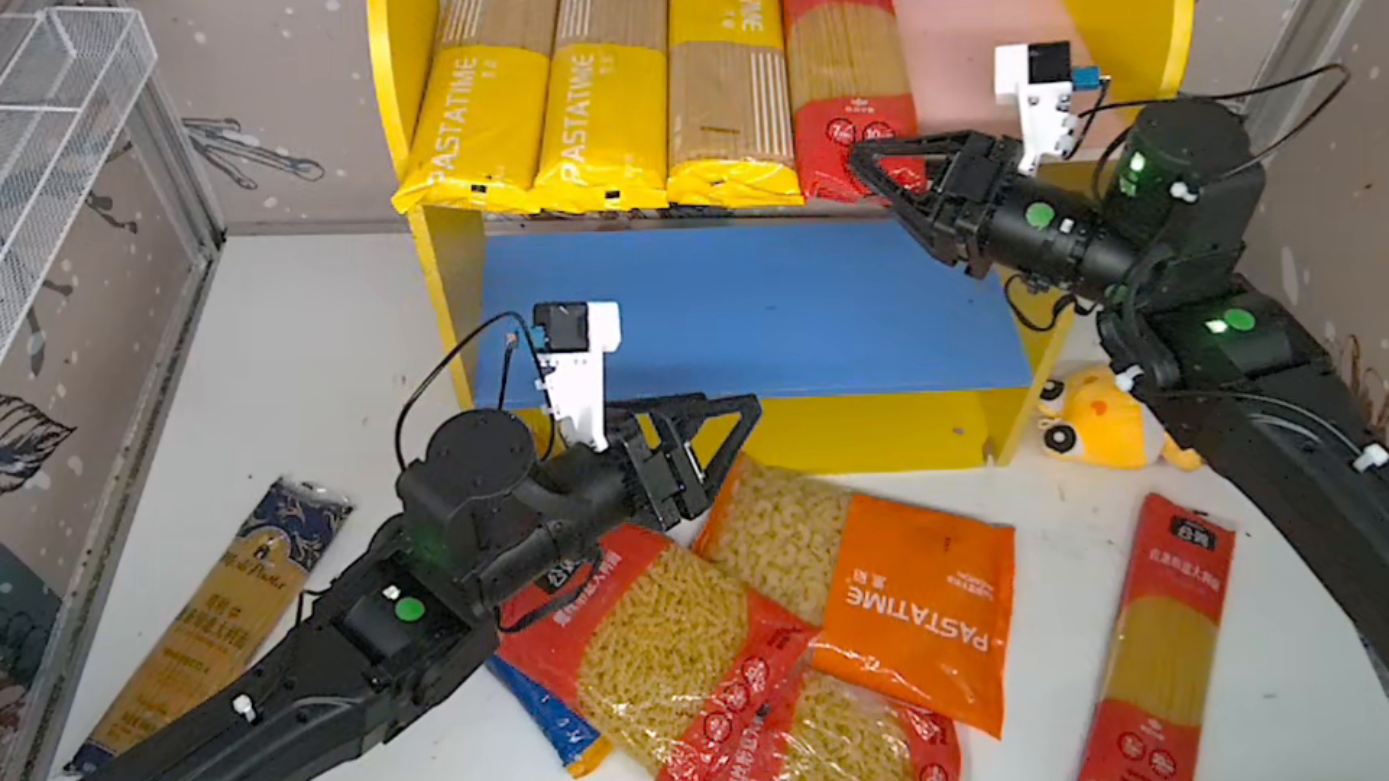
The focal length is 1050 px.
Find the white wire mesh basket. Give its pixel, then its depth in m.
(31, 151), 0.869 m
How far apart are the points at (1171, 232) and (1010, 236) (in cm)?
9.5
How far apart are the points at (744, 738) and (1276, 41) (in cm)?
88.1
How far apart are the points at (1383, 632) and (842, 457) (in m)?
0.568
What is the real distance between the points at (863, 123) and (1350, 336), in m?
0.658
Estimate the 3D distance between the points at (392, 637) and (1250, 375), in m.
0.462
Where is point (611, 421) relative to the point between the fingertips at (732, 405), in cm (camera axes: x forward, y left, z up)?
-5.3, 7.8, -0.5
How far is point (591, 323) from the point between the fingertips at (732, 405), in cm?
11.9
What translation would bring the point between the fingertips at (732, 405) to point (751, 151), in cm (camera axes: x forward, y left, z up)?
-1.2, -1.1, 16.6
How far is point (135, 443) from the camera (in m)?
1.109
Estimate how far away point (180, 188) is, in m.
1.203
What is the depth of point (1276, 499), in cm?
51.9
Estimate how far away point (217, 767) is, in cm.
47.7
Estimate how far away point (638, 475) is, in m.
0.609
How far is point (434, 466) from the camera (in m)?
0.543
